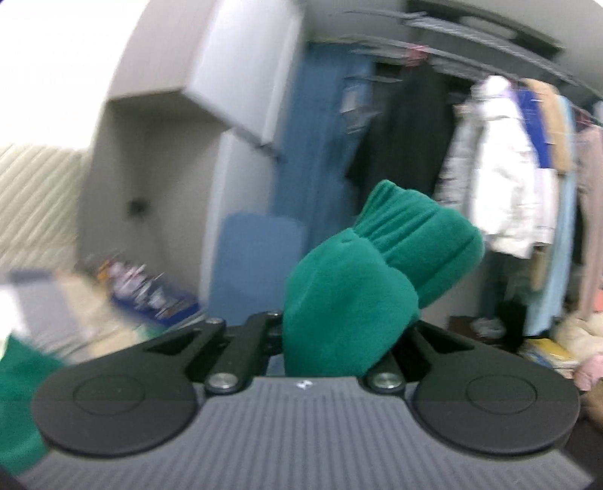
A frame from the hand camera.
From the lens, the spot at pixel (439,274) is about 8 cm away.
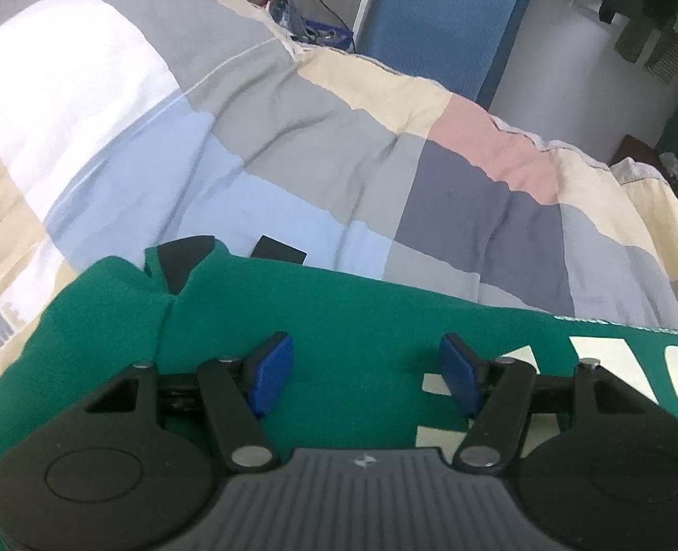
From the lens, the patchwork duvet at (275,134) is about 35 cm away.
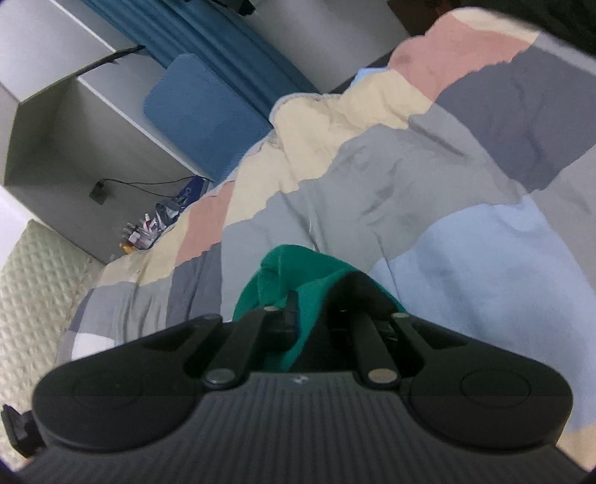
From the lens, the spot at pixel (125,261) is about 67 cm away.
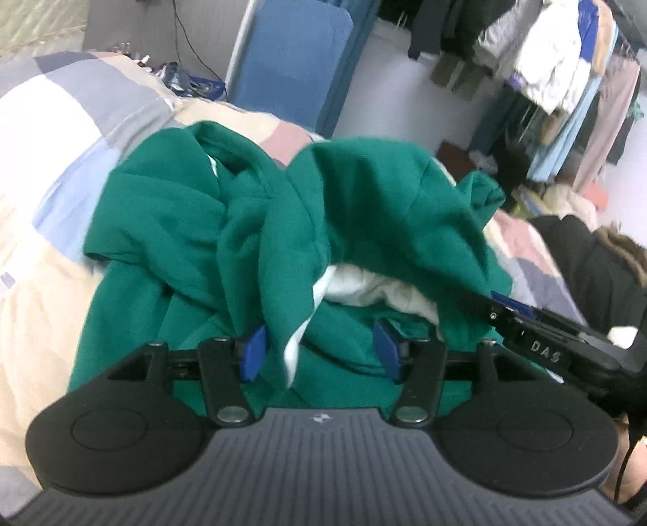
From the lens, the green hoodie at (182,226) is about 27 cm away.
